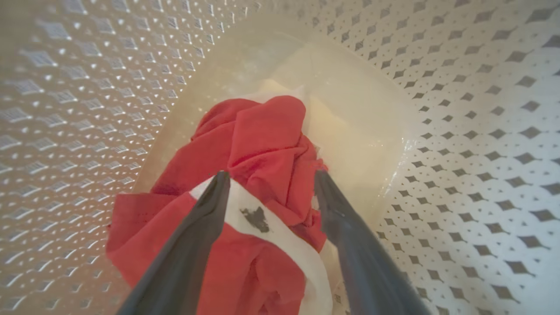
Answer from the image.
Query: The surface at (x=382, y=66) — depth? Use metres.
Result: 0.128 metres
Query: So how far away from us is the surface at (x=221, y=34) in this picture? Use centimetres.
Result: 13.8 centimetres
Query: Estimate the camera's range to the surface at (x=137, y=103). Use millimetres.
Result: 129 millimetres
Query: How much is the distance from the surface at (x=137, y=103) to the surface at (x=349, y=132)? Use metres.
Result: 0.149 metres
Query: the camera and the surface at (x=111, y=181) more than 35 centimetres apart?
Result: Nope
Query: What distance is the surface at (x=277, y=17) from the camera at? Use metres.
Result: 0.131 metres
